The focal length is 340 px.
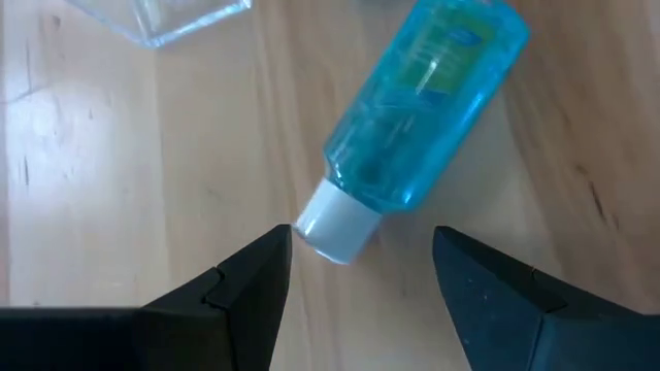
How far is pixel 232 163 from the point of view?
140 mm

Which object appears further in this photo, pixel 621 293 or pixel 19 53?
pixel 19 53

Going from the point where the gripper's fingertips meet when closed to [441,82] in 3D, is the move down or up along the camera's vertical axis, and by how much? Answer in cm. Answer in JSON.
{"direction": "up", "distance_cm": 5.1}

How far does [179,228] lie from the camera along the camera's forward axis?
0.471ft

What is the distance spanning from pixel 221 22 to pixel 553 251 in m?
0.159

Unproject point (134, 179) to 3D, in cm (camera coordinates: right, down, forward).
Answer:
(-9.0, -0.4, 15.1)

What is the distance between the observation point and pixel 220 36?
14.6cm

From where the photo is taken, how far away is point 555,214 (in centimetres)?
11.1

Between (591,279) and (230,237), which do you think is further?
(230,237)

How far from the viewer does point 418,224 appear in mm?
121

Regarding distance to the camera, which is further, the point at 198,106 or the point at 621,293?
the point at 198,106

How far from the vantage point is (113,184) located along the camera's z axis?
153mm

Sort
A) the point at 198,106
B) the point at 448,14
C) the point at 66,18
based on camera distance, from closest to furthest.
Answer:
the point at 448,14 → the point at 198,106 → the point at 66,18

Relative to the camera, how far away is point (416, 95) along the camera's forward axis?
0.328ft

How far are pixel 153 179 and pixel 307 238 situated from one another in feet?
0.274

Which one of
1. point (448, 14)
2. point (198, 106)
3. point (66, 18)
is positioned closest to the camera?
point (448, 14)

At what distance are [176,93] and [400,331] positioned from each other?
0.137 m

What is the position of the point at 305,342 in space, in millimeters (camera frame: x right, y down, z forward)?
(-10, 59, 127)

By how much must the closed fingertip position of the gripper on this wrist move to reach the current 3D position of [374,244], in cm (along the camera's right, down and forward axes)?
(0.6, 0.2, 1.5)

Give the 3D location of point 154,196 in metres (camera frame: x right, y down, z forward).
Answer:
(-0.079, 0.003, 0.148)

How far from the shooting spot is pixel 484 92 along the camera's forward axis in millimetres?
102

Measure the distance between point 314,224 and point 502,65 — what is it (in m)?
0.077

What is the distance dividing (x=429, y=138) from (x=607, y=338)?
67 millimetres

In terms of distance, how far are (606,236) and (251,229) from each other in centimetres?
12.6

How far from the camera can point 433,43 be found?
0.099 m

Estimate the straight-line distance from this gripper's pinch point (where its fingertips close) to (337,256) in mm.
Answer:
9

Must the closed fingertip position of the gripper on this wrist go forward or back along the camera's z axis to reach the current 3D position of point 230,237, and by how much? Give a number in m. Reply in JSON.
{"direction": "forward", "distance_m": 0.028}
